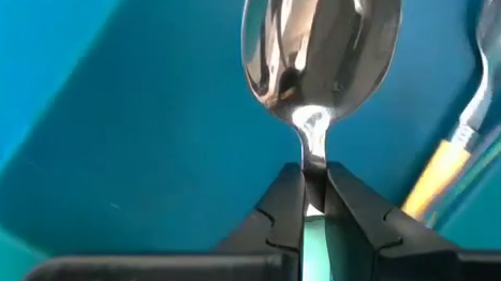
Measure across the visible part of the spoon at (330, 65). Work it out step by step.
Actual size ≈ 4.1 cm
Edge pixels: (244, 65), (388, 65)
Apparent size = 388 − 244 = 144 px
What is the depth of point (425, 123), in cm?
14.7
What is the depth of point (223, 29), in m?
0.129
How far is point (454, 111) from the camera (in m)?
0.147
